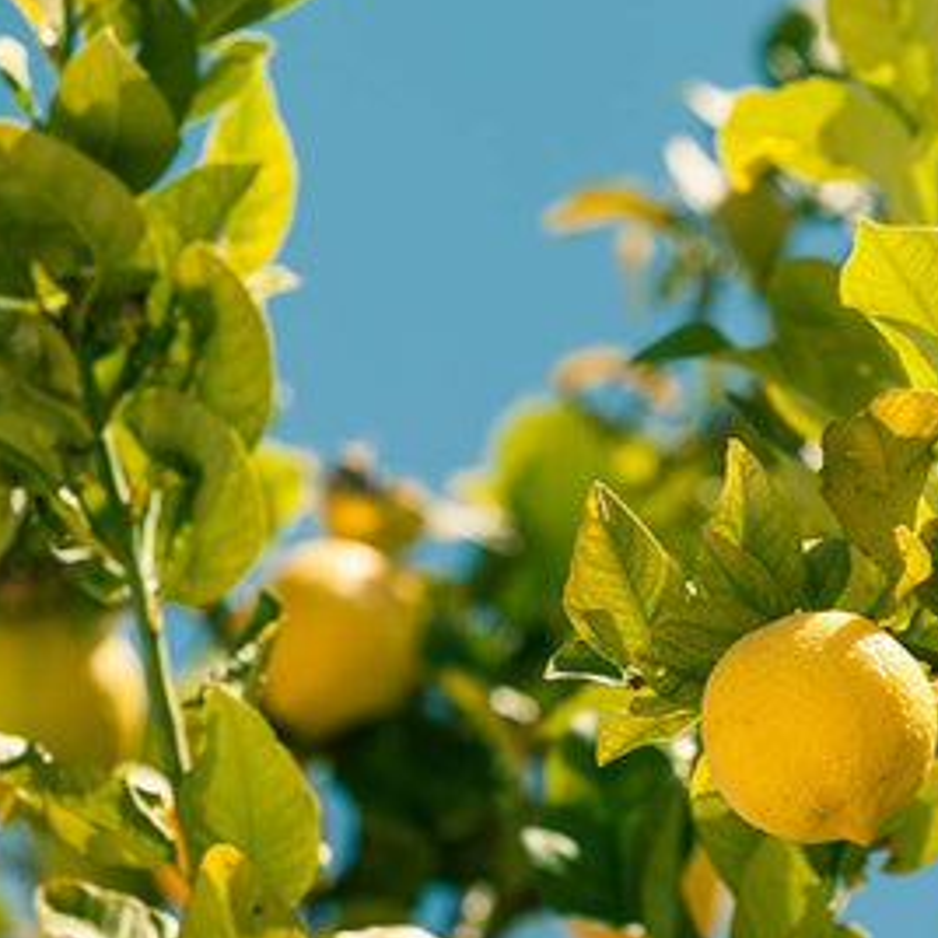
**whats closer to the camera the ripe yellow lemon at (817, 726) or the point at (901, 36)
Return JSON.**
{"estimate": "ripe yellow lemon at (817, 726)"}

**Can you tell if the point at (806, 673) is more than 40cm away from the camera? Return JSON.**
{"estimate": true}

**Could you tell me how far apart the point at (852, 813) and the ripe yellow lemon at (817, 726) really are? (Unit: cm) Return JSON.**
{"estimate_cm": 3.2}

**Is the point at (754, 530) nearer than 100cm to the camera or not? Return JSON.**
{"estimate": true}

